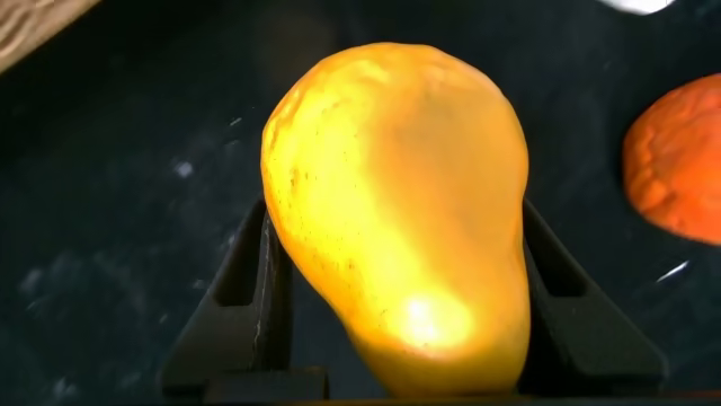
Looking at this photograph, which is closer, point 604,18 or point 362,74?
point 362,74

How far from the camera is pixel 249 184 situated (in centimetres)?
15.9

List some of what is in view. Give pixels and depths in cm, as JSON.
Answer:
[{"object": "yellow pear", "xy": [400, 214], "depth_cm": 6.1}]

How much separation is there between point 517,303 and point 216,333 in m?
0.055

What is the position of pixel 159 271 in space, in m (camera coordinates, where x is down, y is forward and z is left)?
(0.031, 0.163, 0.087)

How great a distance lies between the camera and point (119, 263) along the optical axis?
0.524 feet

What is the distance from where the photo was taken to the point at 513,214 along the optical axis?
2.85 inches

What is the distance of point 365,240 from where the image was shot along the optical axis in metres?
0.061

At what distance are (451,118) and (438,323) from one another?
0.038 metres

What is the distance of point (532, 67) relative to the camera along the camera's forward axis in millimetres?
164

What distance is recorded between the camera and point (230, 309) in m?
0.073

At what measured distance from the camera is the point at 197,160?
154 millimetres

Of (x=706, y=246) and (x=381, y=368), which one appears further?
(x=706, y=246)

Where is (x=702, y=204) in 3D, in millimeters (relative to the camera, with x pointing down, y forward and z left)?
(1, 140, -135)

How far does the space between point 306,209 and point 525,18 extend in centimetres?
14.8

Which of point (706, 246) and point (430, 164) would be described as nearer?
point (430, 164)

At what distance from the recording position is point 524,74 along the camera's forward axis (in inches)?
6.47

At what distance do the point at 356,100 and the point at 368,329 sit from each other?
0.042 m
